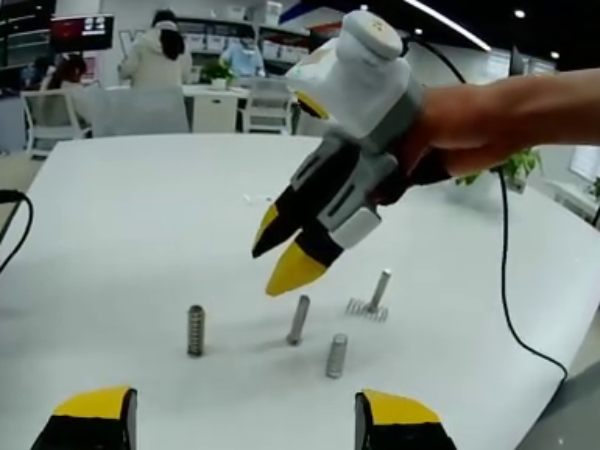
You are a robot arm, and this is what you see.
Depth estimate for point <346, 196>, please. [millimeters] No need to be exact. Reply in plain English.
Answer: 220 millimeters.
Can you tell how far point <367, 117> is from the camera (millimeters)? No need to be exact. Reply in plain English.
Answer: 186 millimeters from the camera.
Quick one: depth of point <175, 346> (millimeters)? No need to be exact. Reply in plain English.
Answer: It's roughly 289 millimeters from the lens.
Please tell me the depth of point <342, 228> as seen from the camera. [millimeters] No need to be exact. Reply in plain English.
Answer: Maybe 214 millimeters.
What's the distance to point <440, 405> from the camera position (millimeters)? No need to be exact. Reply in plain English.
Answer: Close to 278 millimeters.
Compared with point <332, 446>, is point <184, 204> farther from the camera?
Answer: Yes
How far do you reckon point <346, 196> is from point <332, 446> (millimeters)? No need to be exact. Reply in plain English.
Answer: That's roughly 199 millimeters.
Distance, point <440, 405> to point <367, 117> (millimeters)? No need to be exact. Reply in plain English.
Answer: 280 millimeters or so.
